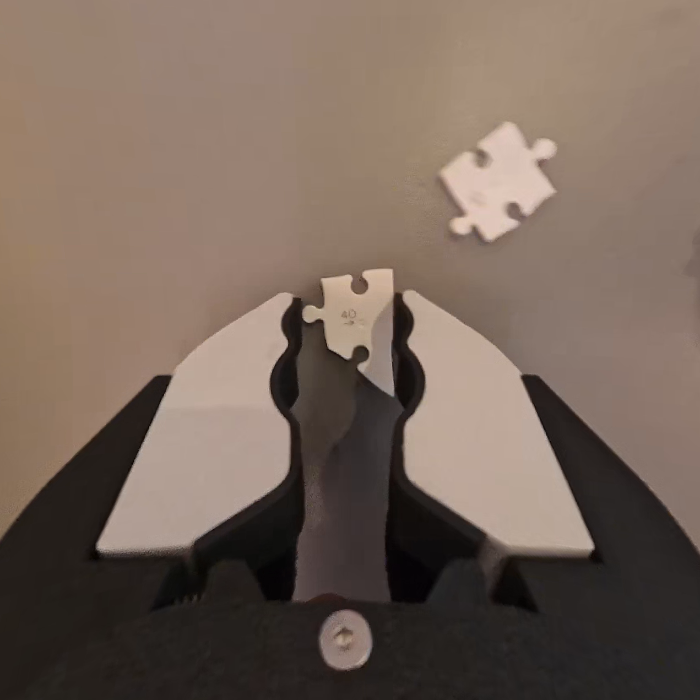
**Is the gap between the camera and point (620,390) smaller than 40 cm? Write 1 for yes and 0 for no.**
1

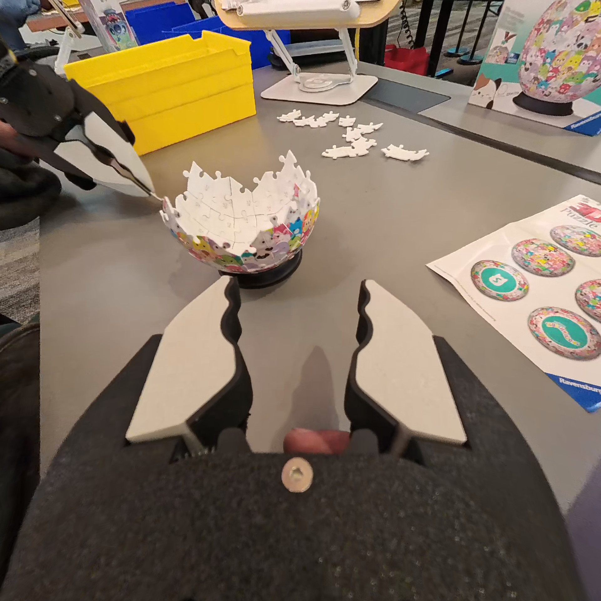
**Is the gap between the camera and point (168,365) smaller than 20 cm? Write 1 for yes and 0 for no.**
1

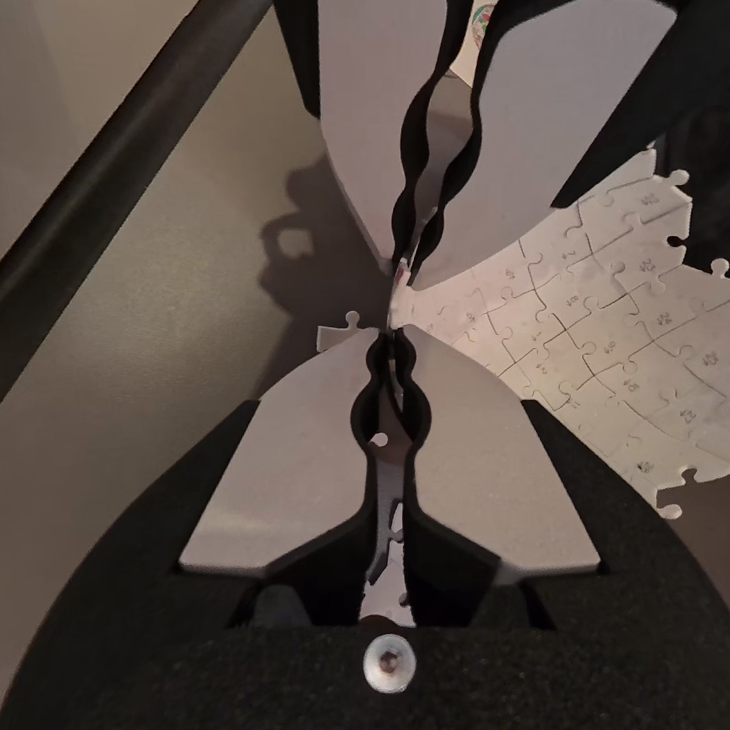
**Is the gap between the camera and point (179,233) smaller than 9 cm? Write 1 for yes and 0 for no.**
0

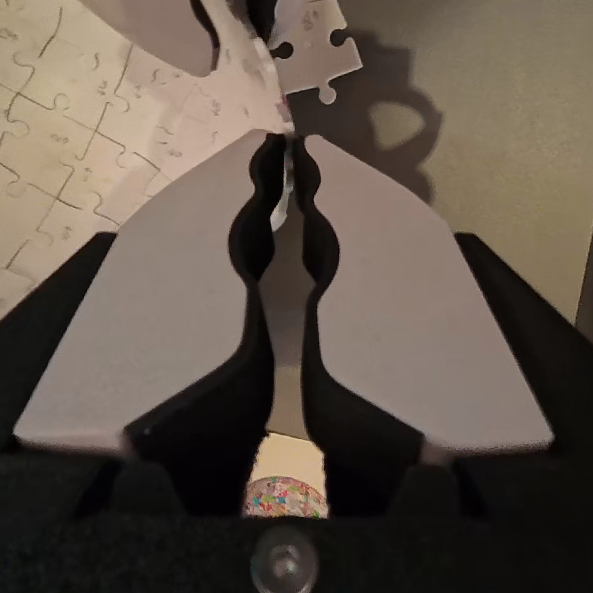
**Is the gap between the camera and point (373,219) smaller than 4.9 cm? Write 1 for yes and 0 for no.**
0

